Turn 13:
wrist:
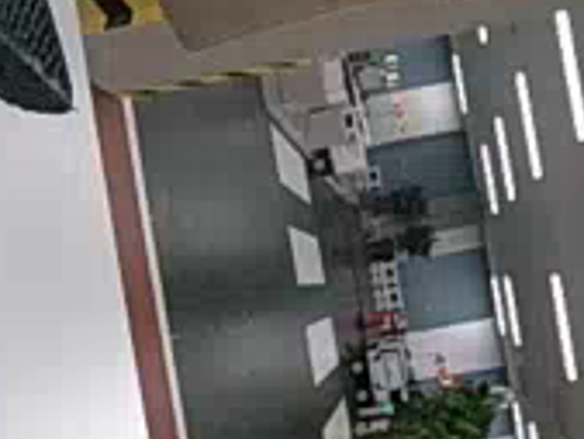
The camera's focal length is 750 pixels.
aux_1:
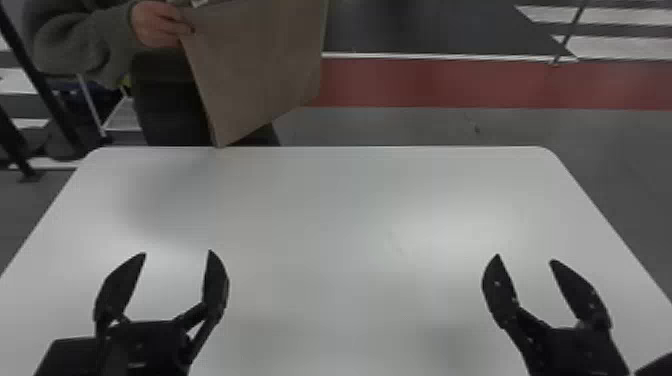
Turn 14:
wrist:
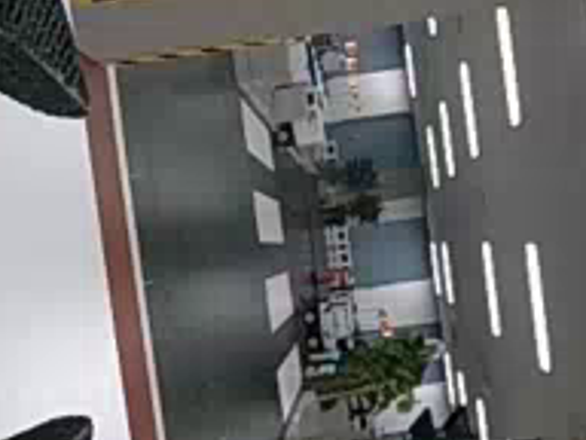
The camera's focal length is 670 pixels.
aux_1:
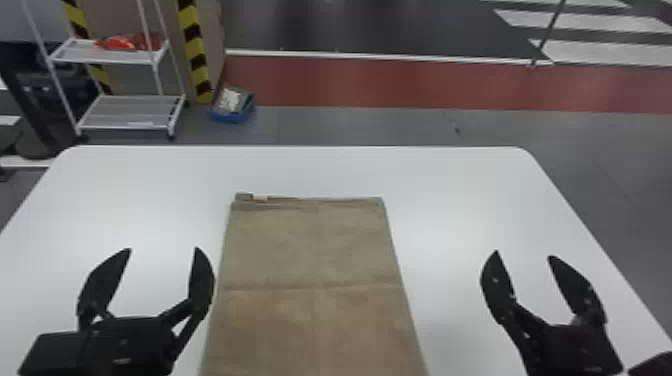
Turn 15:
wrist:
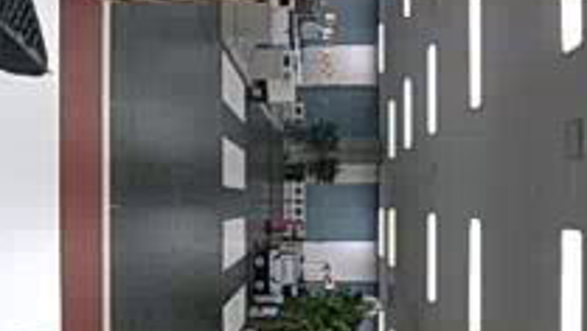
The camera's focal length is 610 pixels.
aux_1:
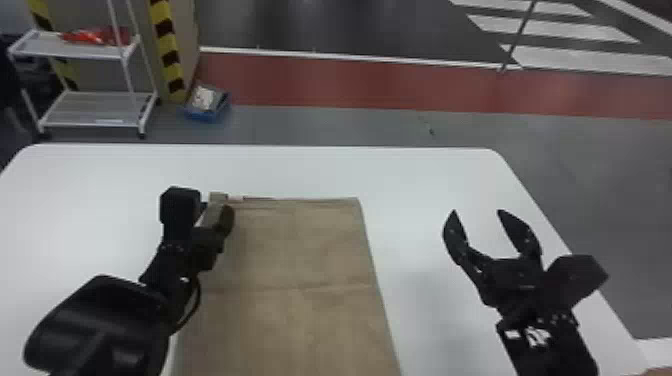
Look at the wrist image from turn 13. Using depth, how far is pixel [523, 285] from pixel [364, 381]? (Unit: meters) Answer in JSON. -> {"estimate_m": 2.17}
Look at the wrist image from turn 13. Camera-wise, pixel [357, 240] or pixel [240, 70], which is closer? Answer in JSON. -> {"estimate": "pixel [240, 70]"}
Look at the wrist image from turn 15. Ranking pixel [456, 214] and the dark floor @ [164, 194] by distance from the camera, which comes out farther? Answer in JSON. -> {"estimate": "pixel [456, 214]"}
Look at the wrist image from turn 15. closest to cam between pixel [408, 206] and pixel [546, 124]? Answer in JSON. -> {"estimate": "pixel [546, 124]"}
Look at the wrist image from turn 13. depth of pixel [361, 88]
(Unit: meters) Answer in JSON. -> {"estimate_m": 8.43}
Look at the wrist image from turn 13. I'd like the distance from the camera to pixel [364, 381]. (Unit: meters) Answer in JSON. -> {"estimate_m": 8.75}
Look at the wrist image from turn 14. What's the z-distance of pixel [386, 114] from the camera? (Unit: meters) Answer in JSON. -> {"estimate_m": 10.28}
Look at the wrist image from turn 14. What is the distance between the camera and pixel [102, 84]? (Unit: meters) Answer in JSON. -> {"estimate_m": 3.09}
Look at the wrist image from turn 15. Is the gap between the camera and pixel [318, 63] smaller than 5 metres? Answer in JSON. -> {"estimate": false}
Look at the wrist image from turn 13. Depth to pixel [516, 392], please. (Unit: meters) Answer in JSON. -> {"estimate_m": 8.47}
